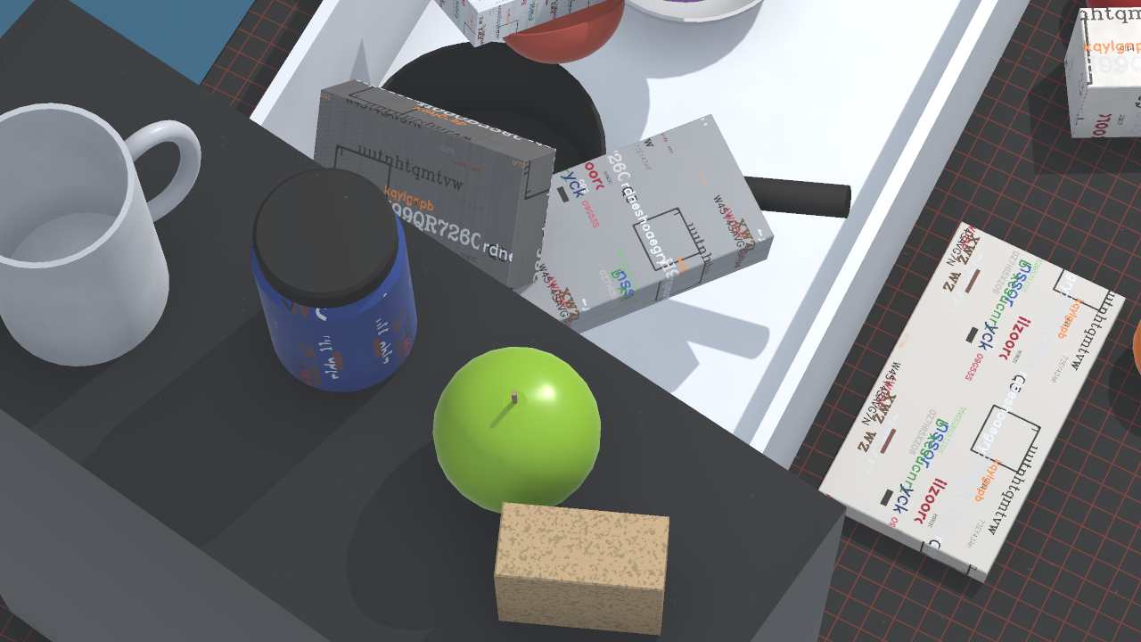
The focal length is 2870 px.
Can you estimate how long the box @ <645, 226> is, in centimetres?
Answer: Approx. 15 centimeters.
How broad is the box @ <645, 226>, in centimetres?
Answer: Approx. 10 centimeters.
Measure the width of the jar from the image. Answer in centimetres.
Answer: Approx. 7 centimeters.
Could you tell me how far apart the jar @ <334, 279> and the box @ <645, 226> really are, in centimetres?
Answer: Approx. 61 centimeters.
